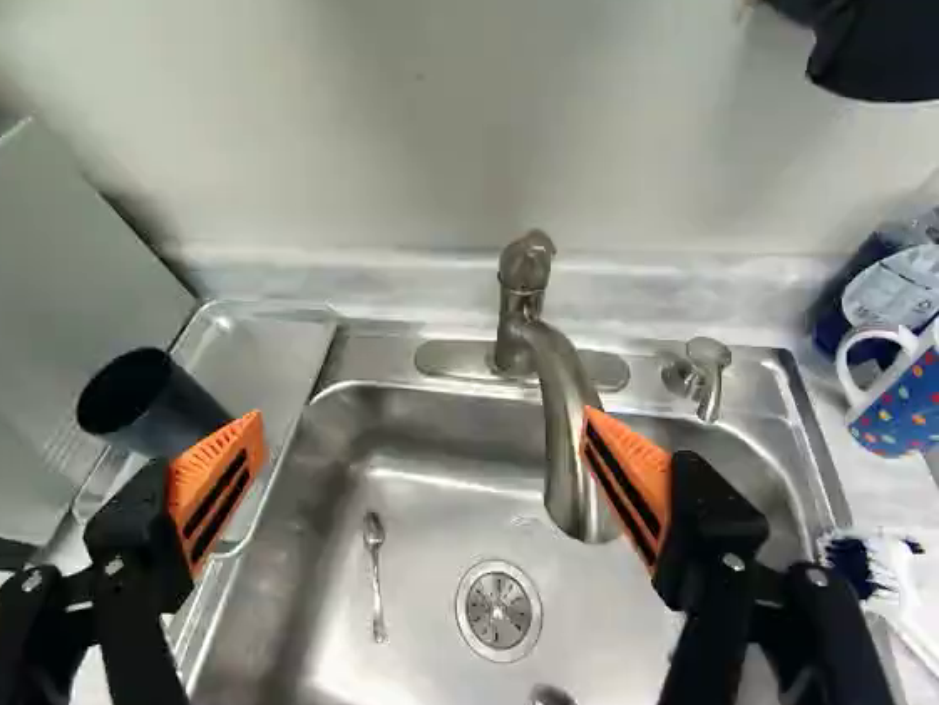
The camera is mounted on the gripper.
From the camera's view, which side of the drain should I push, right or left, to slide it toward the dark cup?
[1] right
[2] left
[1]
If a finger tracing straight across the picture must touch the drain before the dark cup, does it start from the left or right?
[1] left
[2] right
[2]
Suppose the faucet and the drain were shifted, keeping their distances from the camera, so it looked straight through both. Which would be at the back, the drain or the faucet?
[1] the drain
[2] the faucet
[1]
